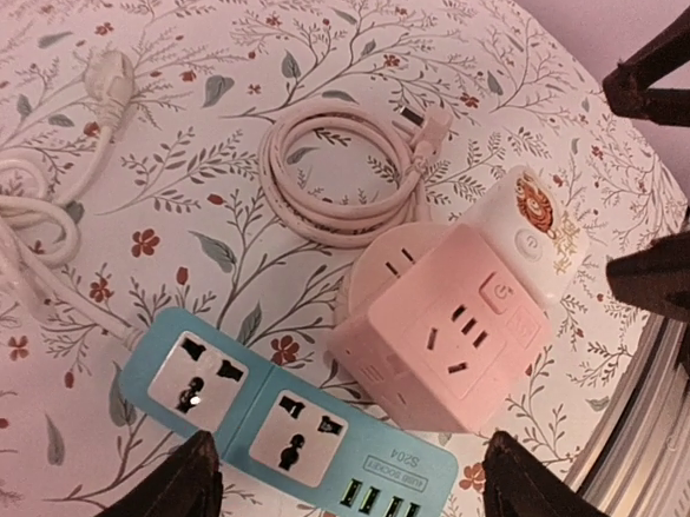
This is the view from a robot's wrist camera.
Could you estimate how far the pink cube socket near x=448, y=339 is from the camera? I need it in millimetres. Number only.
131

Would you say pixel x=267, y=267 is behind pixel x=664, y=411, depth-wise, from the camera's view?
No.

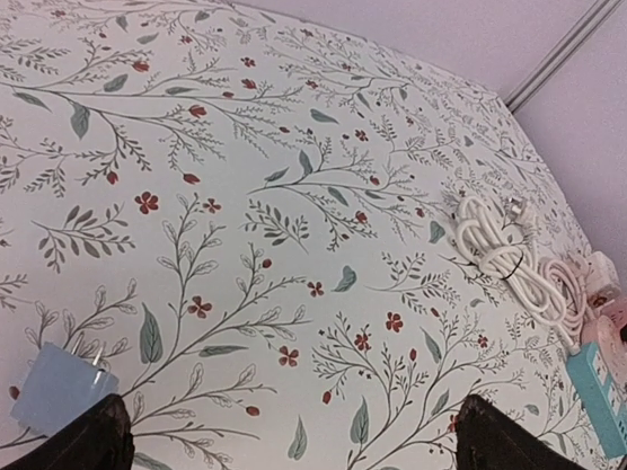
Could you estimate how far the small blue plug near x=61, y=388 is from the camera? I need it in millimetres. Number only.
139

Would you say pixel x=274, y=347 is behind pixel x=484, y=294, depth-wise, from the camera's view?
No.

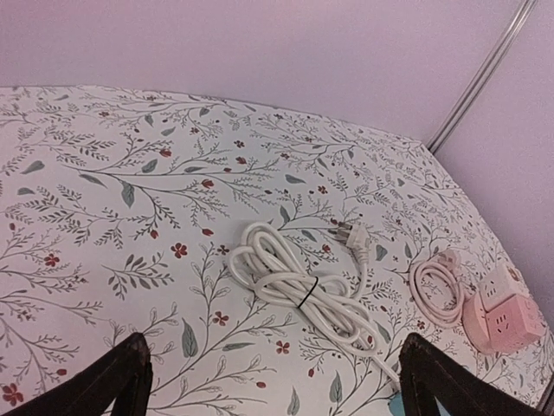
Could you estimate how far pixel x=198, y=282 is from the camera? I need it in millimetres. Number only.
264

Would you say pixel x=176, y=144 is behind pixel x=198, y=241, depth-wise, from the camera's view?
Yes.

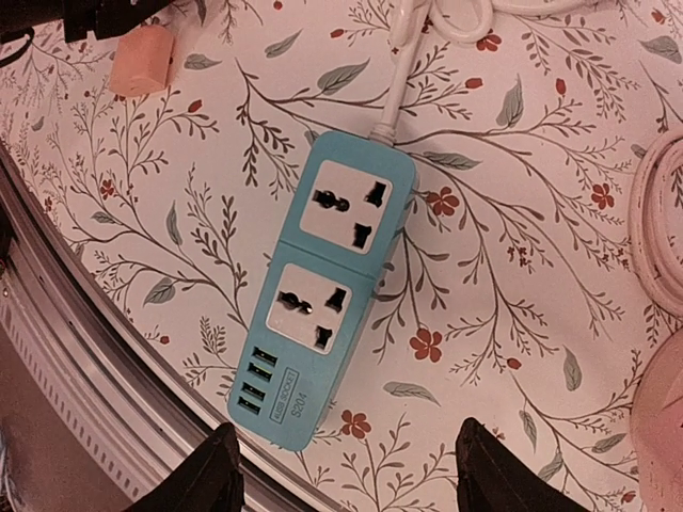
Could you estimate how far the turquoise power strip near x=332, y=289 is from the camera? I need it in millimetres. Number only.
160

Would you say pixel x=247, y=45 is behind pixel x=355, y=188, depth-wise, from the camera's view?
Yes.

